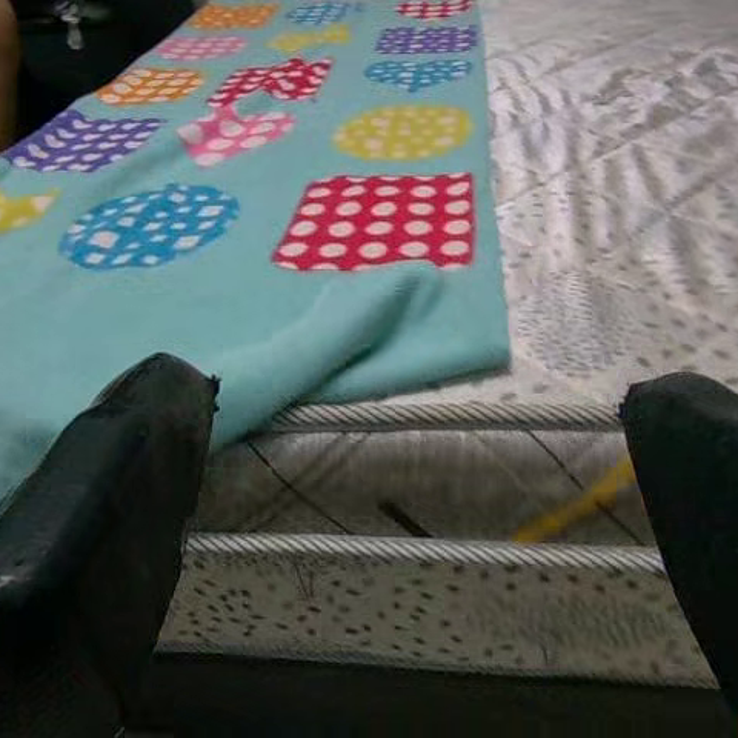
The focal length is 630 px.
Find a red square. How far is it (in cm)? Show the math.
Location: (351, 223)
Edges: (290, 223), (473, 220)
Apparent size = √((473 - 290)² + (223 - 220)²) = 183 px
Physical size ≈ 13.2 cm
Depth = focal length × physical size / apparent size = 630 × 13.2 / 183 = 45.4 cm
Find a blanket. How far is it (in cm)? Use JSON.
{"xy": [263, 208], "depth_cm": 47.8}
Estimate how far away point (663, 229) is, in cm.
41.7
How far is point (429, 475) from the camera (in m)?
0.289
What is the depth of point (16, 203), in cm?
51.4
